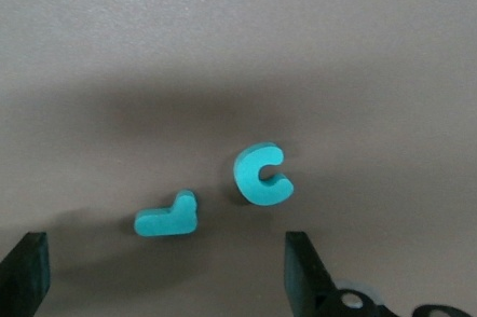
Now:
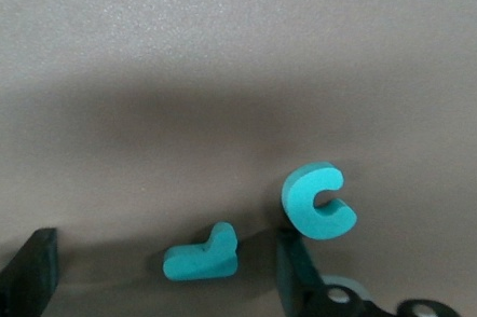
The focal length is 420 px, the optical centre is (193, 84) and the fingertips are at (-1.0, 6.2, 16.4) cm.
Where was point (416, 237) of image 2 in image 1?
[343, 205]
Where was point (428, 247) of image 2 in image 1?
[355, 214]
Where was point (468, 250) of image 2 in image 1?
[389, 216]
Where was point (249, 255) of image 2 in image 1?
[206, 215]
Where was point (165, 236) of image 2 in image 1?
[136, 200]
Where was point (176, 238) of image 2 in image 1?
[145, 201]
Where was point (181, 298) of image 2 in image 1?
[150, 247]
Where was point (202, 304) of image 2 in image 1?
[167, 253]
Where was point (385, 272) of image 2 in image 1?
[317, 233]
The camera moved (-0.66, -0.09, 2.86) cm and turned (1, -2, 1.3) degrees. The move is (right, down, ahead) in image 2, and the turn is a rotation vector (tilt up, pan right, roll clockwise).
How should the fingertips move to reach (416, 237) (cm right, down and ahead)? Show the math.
Same point in image 1: (343, 205)
Lens distortion: small
With the camera's turn undone = (343, 205) rotated by (-1, 2, -1.3) degrees = (363, 211)
Parallax in x = 363 − 416 = -53 px
Pixels from centre = 363 − 193 = 170 px
Depth = (focal length × move right − pixels from centre × move ahead) ÷ parallax = (420 × (-0.66) − 170 × 2.86) ÷ (-53) = (-277.2 − 486.2) ÷ (-53) = -763.4 ÷ (-53) = 14.4 cm
Right of the camera = (x − centre x) × depth ÷ focal length = (416 − 193) × 14.4 ÷ 420 = 7.6 cm
Down from the camera = (y − centre y) × depth ÷ focal length = (237 − 84) × 14.4 ÷ 420 = 5.2 cm
Offset = (right, down, depth) − fingertips = (7.6, 5.2, 14.4) − (-1.0, 6.2, 16.4) = (8.6, -1.0, -2.0) cm
Is that point where the fingertips would close? no
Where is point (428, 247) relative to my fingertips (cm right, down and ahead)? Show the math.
Same point in image 1: (355, 214)
Lens distortion: small
With the camera's turn undone = (355, 214) rotated by (-1, 2, -1.3) degrees = (376, 220)
Parallax in x = 376 − 428 = -52 px
Pixels from centre = 376 − 193 = 183 px
Depth = (focal length × move right − pixels from centre × move ahead) ÷ parallax = (420 × (-0.66) − 183 × 2.86) ÷ (-52) = (-277.2 − 523.38) ÷ (-52) = -800.58 ÷ (-52) = 15.4 cm
Right of the camera ≈ 8.8 cm
Down from the camera ≈ 6.1 cm
Offset = (right, down, depth) − fingertips = (8.8, 6.1, 15.4) − (-1.0, 6.2, 16.4) = (9.8, -0.1, -1.0) cm
Is that point where the fingertips would close? no
